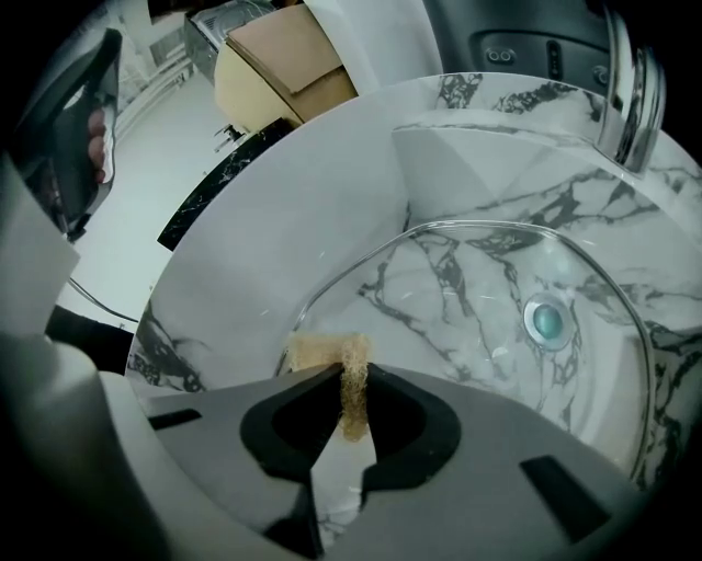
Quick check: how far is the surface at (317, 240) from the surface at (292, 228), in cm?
2.6 cm.

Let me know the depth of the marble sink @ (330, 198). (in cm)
12.5 cm.

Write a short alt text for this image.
Gripper holding sponge-like piece over marble-patterned basin

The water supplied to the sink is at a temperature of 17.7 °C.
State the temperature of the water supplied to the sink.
The water supplied to the sink is at 17.7 °C.

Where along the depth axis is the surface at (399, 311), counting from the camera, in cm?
17.1 cm.

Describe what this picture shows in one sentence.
A wide-angle view from a gripper shows its black-tipped jaws holding a tan, sponge-like piece over a marble-patterned sink, with a faucet at the upper right and cardboard in the background.

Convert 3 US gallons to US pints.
3 US gallons is equal to 24 US pints.

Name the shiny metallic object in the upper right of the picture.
It looks like a chrome faucet.

